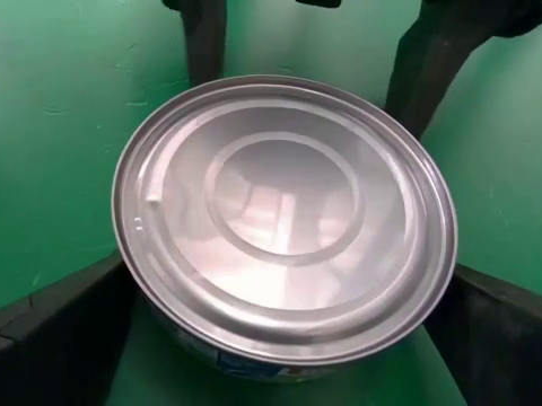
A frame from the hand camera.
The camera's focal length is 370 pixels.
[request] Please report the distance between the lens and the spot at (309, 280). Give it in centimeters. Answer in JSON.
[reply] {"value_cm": 8.0}
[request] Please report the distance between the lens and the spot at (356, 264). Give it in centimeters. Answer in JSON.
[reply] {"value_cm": 8.3}
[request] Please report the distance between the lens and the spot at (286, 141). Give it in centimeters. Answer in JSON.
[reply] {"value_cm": 9.8}
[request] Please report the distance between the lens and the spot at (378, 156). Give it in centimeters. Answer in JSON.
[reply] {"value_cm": 9.9}
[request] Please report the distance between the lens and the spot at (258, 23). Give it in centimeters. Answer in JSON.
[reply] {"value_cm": 17.3}
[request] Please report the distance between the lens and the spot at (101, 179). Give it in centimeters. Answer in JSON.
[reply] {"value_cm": 11.4}
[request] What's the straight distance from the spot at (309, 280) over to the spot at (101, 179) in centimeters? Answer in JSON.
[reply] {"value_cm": 7.6}
